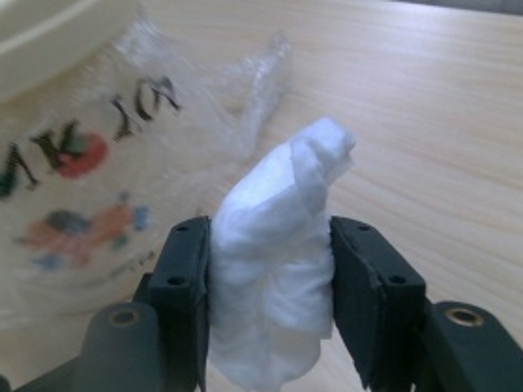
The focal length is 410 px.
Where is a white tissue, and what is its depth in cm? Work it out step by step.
Pixel: (270, 265)
Opposite edges: (213, 247), (332, 261)
Span in the image = √((332 − 213)² + (261 − 247)²) = 120 px
Actual span ≈ 2.8 cm
Distance from the camera = focal length × actual span ÷ span in the image = 410 × 2.8 ÷ 120 = 9.6 cm
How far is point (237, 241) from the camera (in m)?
0.090
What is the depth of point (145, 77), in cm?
16.5
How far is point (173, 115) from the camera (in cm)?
18.4
